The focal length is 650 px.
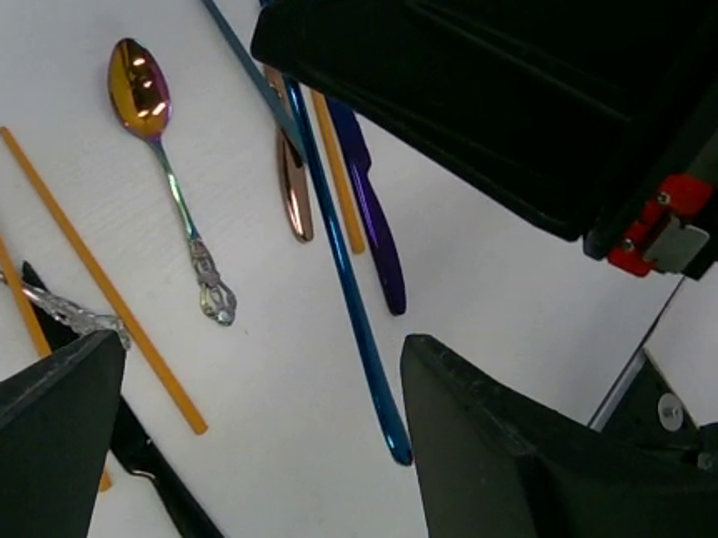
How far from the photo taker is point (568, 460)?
79 mm

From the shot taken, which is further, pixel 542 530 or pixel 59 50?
pixel 59 50

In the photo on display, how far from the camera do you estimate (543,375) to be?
481 millimetres

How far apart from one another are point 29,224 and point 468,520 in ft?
0.931

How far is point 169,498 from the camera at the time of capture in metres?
0.315

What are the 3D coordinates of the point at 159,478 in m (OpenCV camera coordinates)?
(-0.100, 0.105, 0.315)

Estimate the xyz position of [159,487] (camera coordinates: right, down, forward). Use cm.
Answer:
(-10.0, 10.9, 31.5)

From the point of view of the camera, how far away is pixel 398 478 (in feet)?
1.300

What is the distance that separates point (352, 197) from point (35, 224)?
193 millimetres

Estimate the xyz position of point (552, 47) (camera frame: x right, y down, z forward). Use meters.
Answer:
(0.034, -0.040, 0.120)

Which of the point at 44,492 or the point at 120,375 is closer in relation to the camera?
the point at 44,492

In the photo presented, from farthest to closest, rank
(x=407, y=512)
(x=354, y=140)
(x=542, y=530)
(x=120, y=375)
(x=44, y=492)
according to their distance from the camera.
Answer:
(x=354, y=140), (x=407, y=512), (x=120, y=375), (x=44, y=492), (x=542, y=530)

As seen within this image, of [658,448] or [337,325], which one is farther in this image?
[658,448]

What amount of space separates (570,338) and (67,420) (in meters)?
0.446

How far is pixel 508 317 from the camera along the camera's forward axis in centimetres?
47.5

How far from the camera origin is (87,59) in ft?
1.127

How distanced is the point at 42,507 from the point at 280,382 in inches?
10.59

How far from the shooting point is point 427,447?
0.125 metres

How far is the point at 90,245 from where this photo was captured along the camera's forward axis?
324 mm

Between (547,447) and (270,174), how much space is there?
0.327 metres

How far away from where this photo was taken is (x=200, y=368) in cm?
34.3

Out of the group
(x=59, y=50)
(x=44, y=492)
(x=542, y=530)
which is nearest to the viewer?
(x=542, y=530)

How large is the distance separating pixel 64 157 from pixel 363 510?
0.258 m
